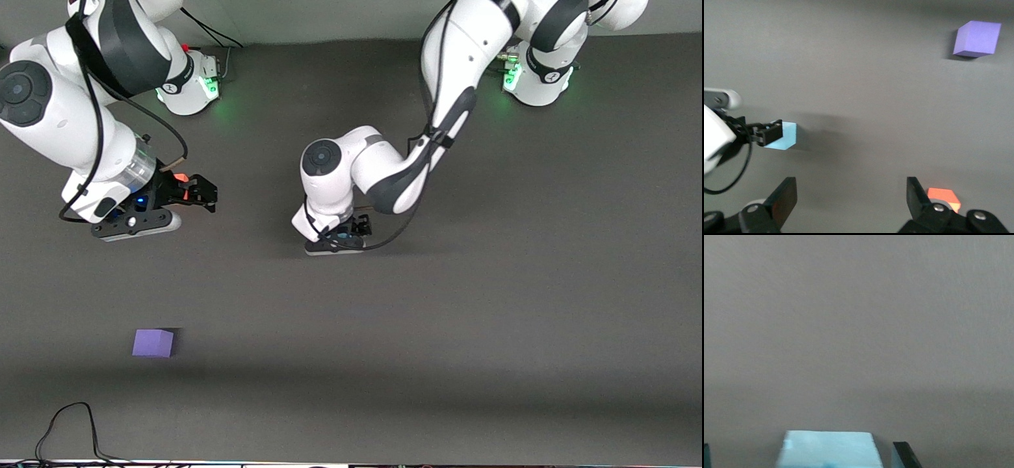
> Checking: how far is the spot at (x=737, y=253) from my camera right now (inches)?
8.6 inches
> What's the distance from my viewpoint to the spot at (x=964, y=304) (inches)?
9.4 inches
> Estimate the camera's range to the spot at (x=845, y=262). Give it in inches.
8.9 inches
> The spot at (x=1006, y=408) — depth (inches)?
9.8 inches
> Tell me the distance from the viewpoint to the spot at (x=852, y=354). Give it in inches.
9.2 inches
